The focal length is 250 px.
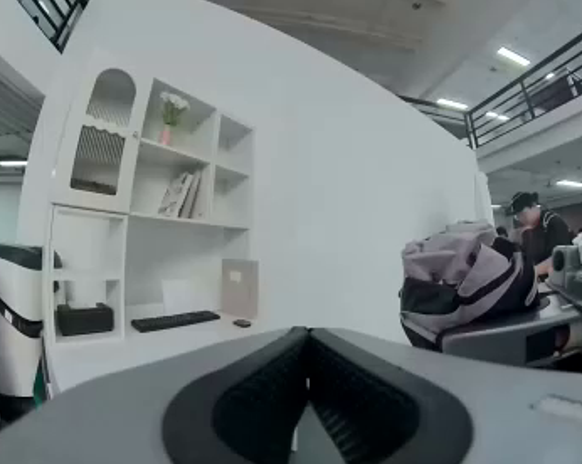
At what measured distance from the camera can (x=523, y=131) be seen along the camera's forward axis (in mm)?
2657

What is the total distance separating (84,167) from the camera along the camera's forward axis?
2.539 ft

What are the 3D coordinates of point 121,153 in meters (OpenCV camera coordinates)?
(-0.679, -0.300, 0.883)

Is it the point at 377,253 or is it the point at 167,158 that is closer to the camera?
the point at 167,158

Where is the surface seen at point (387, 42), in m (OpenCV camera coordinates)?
(1.962, -3.836, 4.147)

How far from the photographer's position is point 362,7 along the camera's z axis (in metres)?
3.56

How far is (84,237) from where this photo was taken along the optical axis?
1484mm

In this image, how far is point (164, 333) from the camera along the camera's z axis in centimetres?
103.1

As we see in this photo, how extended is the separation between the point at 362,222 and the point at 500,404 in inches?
65.98

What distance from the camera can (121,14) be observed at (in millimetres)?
1603

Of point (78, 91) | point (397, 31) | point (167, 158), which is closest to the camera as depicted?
point (78, 91)

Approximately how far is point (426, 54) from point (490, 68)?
58.80 inches

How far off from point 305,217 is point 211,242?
2.022 feet

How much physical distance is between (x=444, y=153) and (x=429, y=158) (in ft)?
0.67

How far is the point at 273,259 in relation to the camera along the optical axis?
4.901 ft

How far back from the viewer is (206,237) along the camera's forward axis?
1566mm

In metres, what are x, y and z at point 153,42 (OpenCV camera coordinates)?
(-1.139, -1.511, 1.604)

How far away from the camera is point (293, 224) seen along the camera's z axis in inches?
61.42

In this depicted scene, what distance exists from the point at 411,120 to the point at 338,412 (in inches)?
90.81

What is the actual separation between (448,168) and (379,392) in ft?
7.58

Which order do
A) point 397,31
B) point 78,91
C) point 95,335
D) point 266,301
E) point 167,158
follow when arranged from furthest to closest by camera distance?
point 397,31, point 266,301, point 167,158, point 95,335, point 78,91

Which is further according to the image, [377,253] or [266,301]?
[377,253]

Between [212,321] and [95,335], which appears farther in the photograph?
[212,321]
